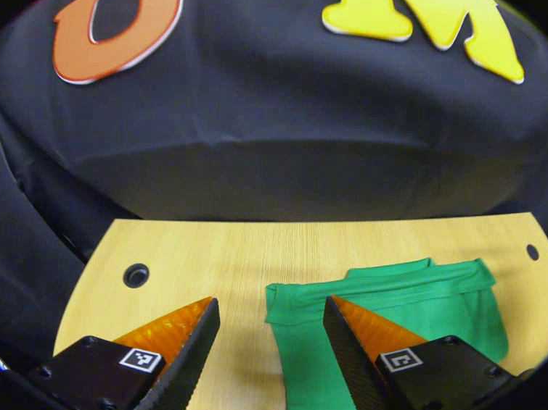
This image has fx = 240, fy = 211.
1. Which one's further back, the wooden table at pixel [250, 257] or the spot at pixel [207, 381]?
The wooden table at pixel [250, 257]
2. the spot at pixel [243, 240] further than 62cm from cam
No
3. How much distance separates the camera from the green shirt at pixel [402, 308]? Round it.
About 24cm
4. Along the viewing direction, how far away is the spot at pixel [471, 253]? Round it.
About 28cm
